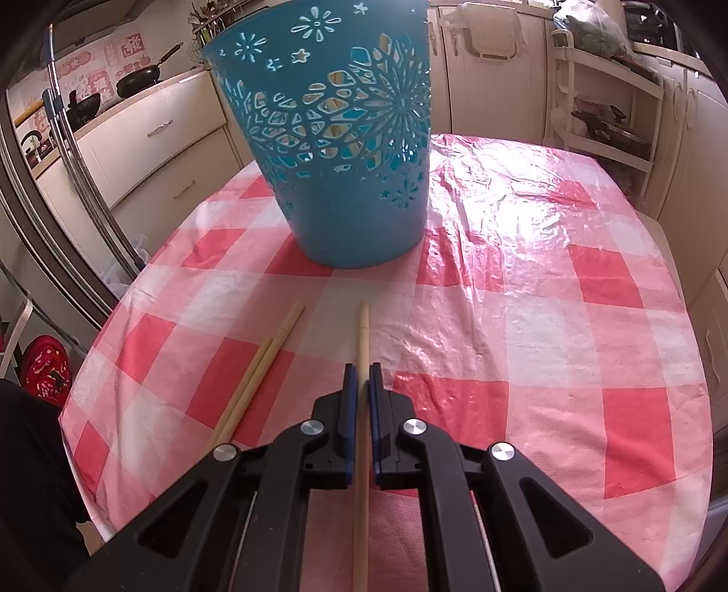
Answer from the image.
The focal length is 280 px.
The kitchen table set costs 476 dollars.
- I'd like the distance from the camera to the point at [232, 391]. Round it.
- 14 cm
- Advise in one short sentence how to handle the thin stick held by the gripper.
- Grip it gently but firmly so that it doesn't snap or slip.
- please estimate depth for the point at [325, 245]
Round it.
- 17 cm
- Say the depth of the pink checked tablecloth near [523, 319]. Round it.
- 13 cm
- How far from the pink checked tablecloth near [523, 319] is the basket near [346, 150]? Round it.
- 12 cm
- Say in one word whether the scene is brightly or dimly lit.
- Brightly
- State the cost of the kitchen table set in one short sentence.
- The kitchen table set costs 476 dollars.
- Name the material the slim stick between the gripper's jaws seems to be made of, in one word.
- Wood
